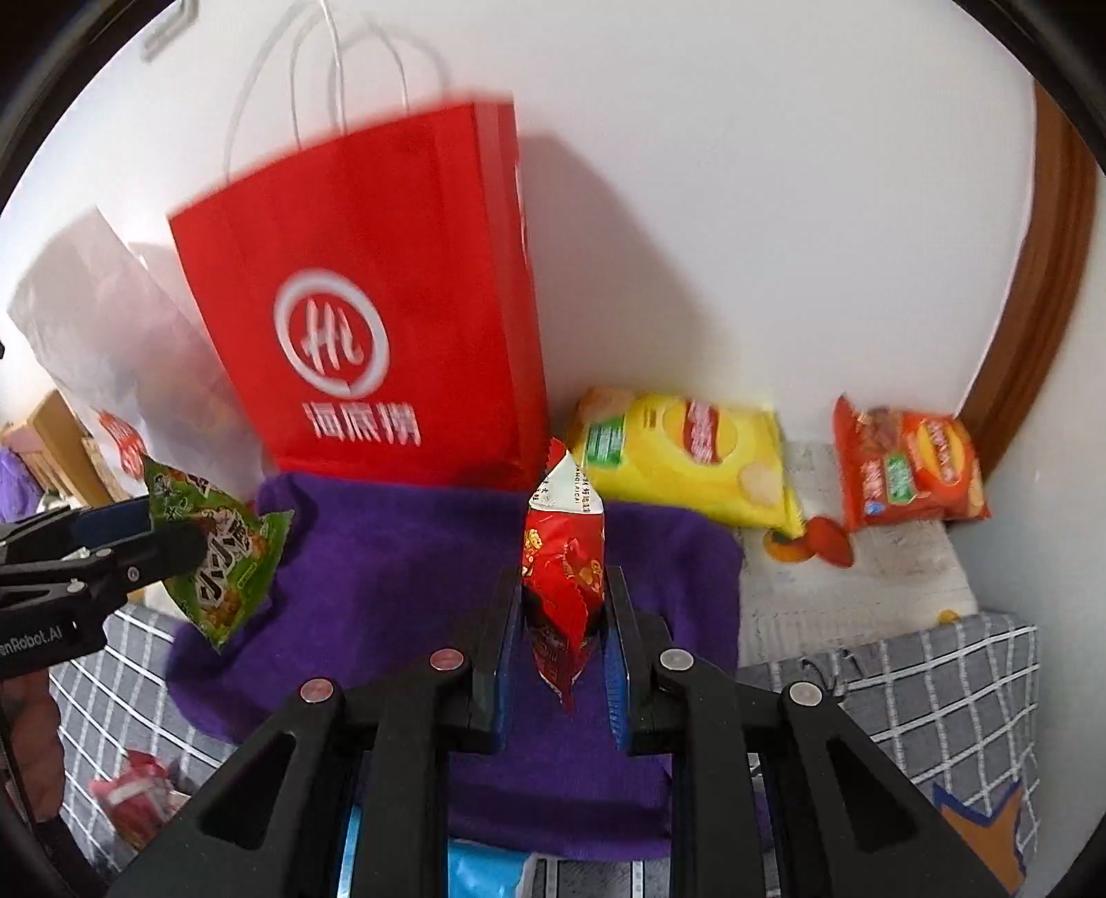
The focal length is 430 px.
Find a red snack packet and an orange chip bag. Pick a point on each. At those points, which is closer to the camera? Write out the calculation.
Red snack packet: pixel (562, 541), depth ~ 11.2 cm
Orange chip bag: pixel (907, 465), depth ~ 27.8 cm
Comparison: 11.2 < 27.8
Closer: red snack packet
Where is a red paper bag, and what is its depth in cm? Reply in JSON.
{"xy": [363, 285], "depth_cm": 19.1}
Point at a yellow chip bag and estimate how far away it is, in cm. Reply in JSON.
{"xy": [662, 450], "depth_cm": 29.5}
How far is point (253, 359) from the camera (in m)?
0.232
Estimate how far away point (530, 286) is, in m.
0.273
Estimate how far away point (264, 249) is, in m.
0.174
